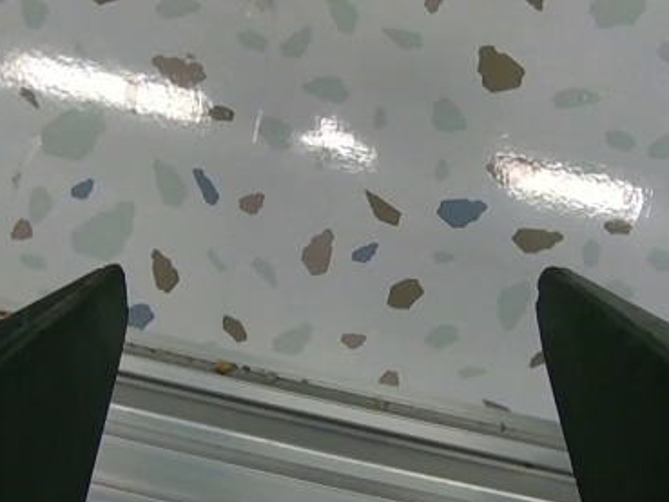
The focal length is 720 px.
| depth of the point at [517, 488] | 33.1 cm |
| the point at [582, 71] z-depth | 25.9 cm |
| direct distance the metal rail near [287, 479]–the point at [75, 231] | 14.9 cm |
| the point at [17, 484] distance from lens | 10.1 cm |
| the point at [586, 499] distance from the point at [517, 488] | 21.9 cm |
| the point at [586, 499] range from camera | 12.6 cm |
